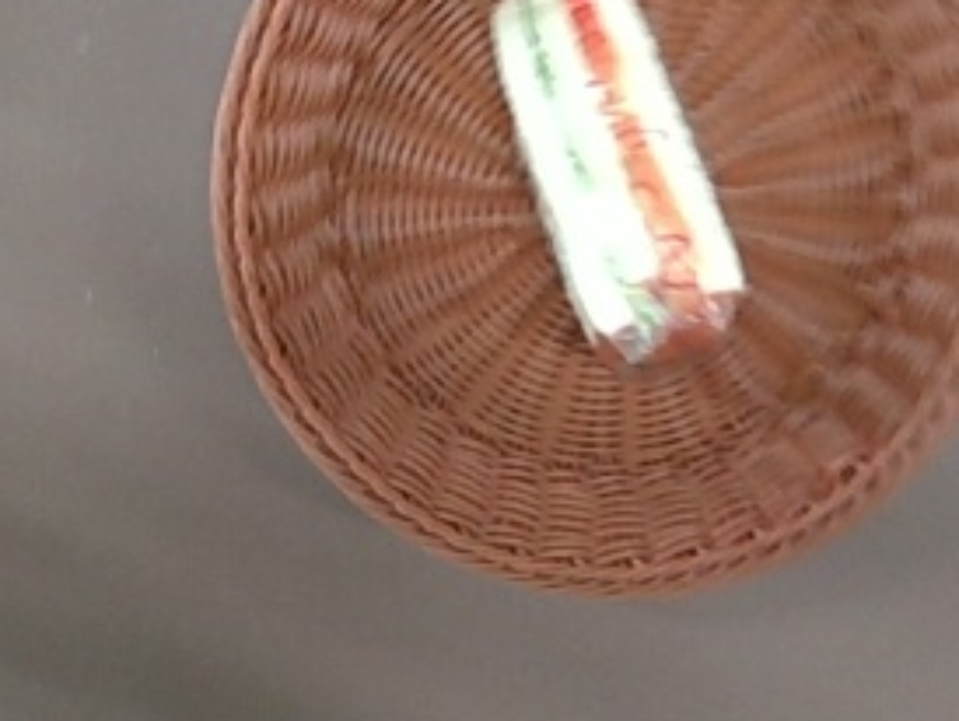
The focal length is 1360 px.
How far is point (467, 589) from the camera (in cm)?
59.7
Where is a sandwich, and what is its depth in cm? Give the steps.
Pixel: (614, 162)
Opposite edges: (532, 187), (688, 125)
Span in the image = √((688 − 532)² + (187 − 125)²) = 168 px
Real span ≈ 5.5 cm
Depth = focal length × real span / span in the image = 1360 × 5.5 / 168 = 44.5 cm
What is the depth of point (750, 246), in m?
0.529
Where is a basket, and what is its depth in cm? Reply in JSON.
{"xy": [369, 355], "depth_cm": 55.2}
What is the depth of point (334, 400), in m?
0.534
